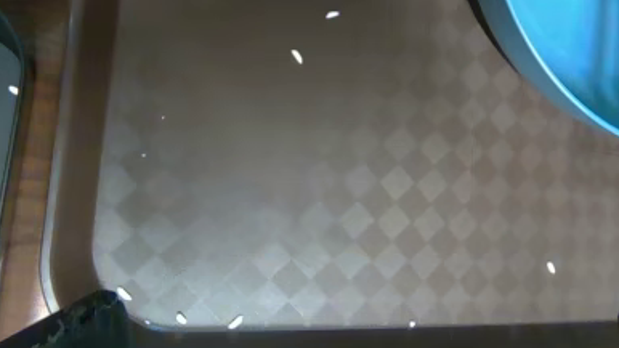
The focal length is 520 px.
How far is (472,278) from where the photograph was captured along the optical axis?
244 millimetres

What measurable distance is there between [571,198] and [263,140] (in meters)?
0.16

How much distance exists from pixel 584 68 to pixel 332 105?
13.6cm

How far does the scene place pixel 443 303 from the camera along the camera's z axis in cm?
24.2

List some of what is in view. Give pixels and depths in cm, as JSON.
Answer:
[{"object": "blue plate", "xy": [608, 68], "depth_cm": 25.3}, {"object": "brown serving tray", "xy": [334, 132], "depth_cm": 22.4}]

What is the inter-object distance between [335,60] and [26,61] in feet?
0.38

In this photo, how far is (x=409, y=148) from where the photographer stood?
9.16 inches

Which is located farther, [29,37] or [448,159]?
[448,159]

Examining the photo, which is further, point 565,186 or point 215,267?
point 565,186

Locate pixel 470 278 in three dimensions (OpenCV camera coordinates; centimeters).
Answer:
(7.7, 4.9, 24.4)

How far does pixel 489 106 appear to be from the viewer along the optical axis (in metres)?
0.24

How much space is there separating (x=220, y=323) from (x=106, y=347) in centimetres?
12.3

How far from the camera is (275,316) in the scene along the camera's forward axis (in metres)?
0.22

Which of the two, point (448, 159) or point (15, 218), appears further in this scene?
point (448, 159)

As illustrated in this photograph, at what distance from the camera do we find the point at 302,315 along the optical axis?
0.23 m

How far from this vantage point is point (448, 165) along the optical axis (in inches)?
9.36

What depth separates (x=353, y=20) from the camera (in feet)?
0.73

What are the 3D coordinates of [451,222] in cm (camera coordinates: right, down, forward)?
(6.7, 2.2, 24.0)
